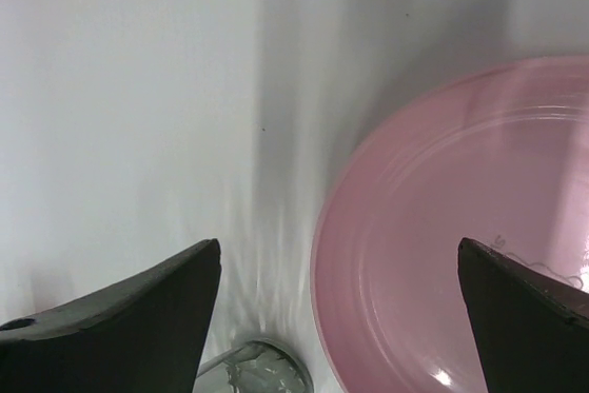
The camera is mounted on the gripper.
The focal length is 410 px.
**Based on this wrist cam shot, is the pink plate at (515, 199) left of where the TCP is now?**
no

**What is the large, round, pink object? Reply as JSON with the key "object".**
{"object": "plate"}

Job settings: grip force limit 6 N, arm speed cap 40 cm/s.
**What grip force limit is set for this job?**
6 N

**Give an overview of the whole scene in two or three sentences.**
The camera looks down on a pale, glossy surface marked by soft shadows and reflections. A pink plate runs off the right side of the view, and a clear, round-rimmed object sits at the bottom edge. Two dark gripper fingers reach in from the lower left and lower right.

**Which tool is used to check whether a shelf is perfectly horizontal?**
A spirit level

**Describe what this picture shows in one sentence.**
A gripper's two dark fingers reach over a pale, shiny surface holding a round pink plate and a clear, glass-like object.

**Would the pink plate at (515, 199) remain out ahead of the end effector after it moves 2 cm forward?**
yes

